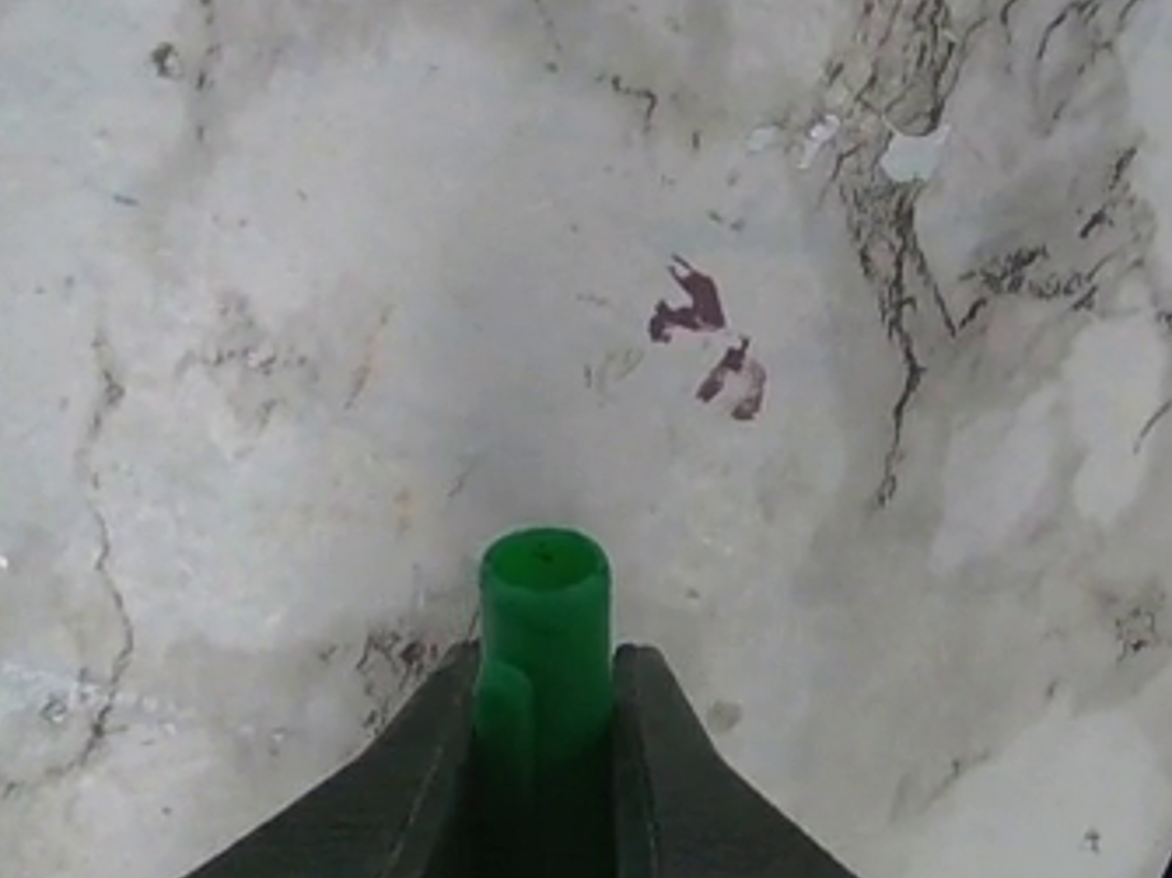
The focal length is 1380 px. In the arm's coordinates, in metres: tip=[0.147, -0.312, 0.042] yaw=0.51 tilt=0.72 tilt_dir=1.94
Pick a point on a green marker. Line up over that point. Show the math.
Green marker: at (544, 680)
Going straight down, the gripper lands at: (558, 676)
Error right in the picture ≈ -0.004 m
Error up in the picture ≈ 0.010 m
Picture right, in the arm's axes = (cos(yaw), sin(yaw)) = (cos(0.51), sin(0.51)) = (0.873, 0.488)
Picture up, in the arm's axes = (-sin(yaw), cos(yaw)) = (-0.488, 0.873)
Move = error right · picture right + error up · picture up = -0.004 · (0.873, 0.488) + 0.010 · (-0.488, 0.873) = (-0.008, 0.007) m
New position = tip + move = (0.147, -0.312) + (-0.008, 0.007) = (0.139, -0.305) m
Length of the move = √((-0.008)² + 0.007²) = 0.011 m
Lined up before moving (within 0.02 m)? 0.011 < 0.02, so yes
